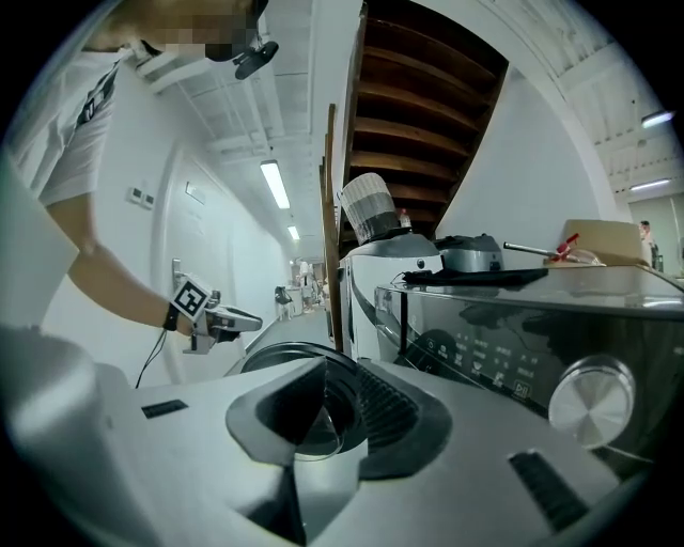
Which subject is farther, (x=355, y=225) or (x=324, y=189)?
(x=324, y=189)

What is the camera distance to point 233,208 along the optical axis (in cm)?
184.1

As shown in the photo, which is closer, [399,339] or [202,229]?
[399,339]

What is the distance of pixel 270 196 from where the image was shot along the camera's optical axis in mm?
2613

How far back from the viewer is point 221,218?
1557 mm

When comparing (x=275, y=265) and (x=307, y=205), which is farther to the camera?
(x=275, y=265)

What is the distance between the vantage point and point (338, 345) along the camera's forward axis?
6.024 ft

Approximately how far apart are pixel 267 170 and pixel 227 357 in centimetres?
215.4

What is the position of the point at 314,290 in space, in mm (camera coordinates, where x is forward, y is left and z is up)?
(4178, 725, -373)

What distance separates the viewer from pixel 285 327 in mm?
3025

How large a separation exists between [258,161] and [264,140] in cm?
65.4

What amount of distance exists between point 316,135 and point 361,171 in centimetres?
69.7

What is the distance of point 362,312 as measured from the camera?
867 mm

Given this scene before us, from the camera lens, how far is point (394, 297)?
34.0 centimetres

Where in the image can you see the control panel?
(503, 354)

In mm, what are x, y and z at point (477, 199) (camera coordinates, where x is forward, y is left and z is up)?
(1233, -1338, 763)

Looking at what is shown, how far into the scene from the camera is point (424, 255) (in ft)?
2.607

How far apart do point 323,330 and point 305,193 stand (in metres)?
2.494

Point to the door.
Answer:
(282, 358)
